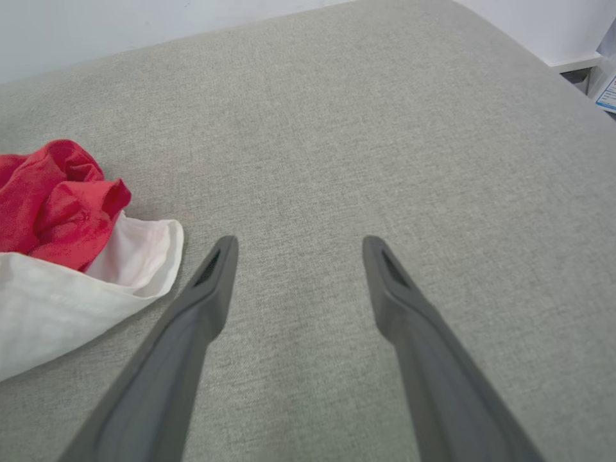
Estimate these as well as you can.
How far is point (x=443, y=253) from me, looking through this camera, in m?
0.178 m
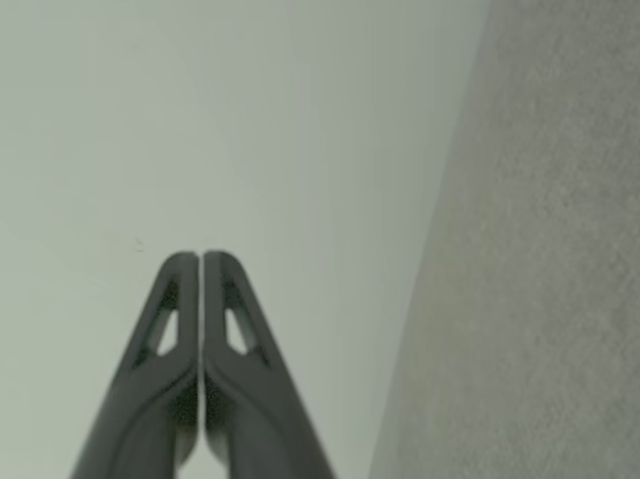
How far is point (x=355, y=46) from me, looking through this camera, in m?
0.520 m
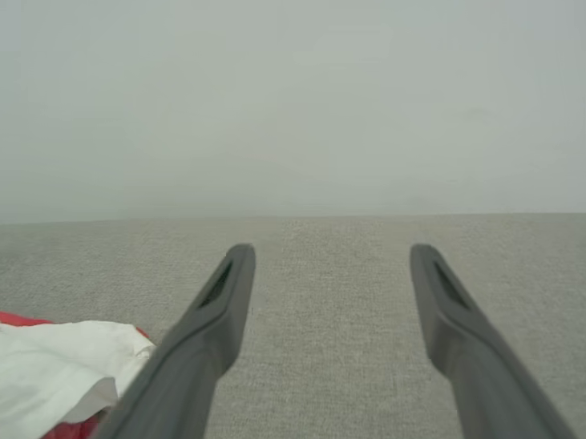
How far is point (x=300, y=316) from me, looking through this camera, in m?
0.276 m
